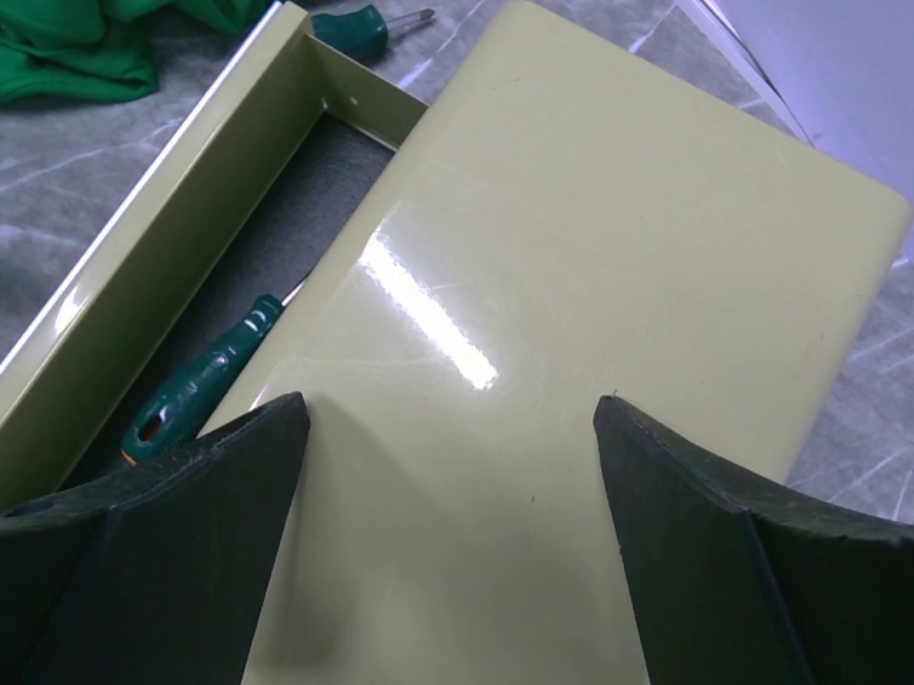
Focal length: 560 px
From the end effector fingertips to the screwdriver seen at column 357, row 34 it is twenty-nine centimetres.
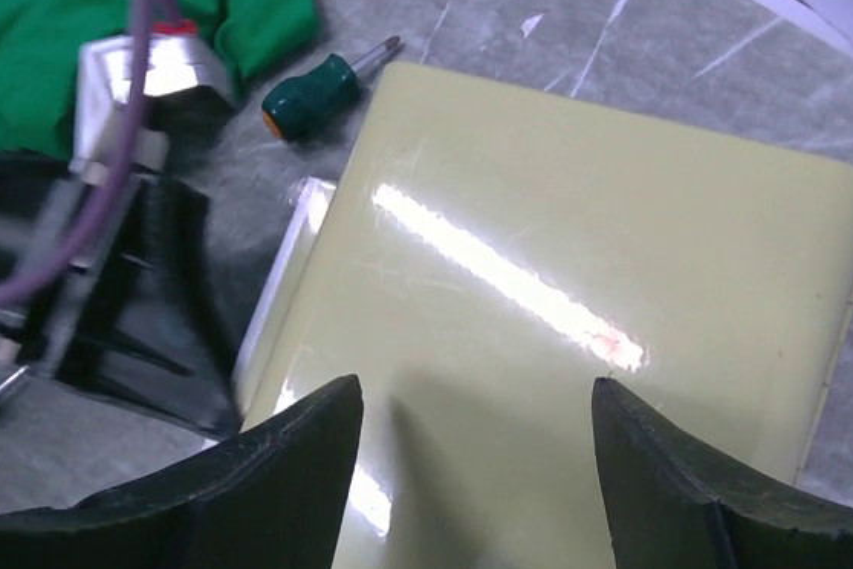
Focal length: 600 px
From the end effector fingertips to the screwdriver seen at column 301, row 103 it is twenty-seven centimetres.
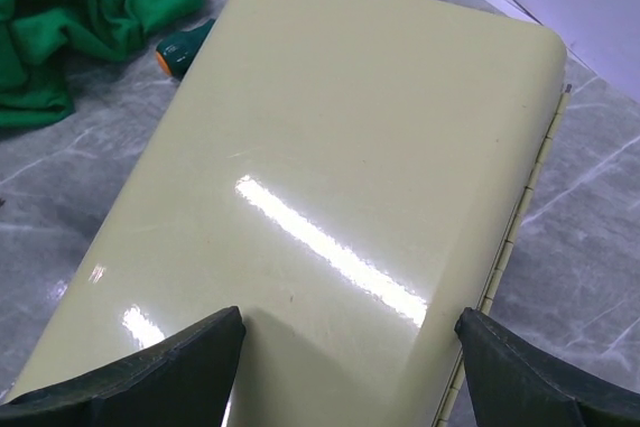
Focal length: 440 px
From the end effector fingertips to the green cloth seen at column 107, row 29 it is thirty-seven centimetres.
